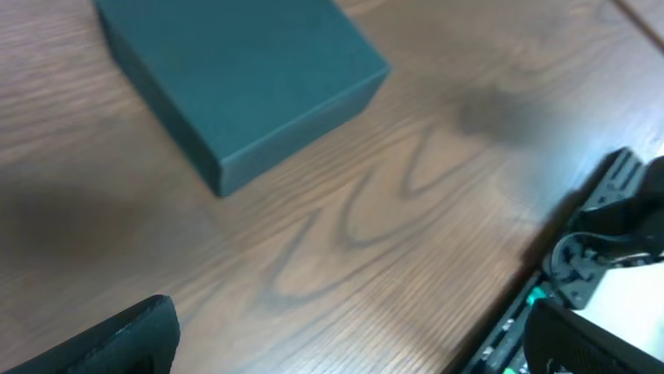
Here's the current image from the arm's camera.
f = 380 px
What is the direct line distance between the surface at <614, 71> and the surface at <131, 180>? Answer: It comes to 78.4 centimetres.
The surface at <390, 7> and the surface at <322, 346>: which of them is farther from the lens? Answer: The surface at <390, 7> is farther.
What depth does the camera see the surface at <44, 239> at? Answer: Maybe 31.4 centimetres.
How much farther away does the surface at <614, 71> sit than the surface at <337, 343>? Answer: Around 30.7 centimetres, I think.
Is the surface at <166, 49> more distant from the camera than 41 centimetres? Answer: no
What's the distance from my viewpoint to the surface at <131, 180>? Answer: Approximately 35.0 centimetres.
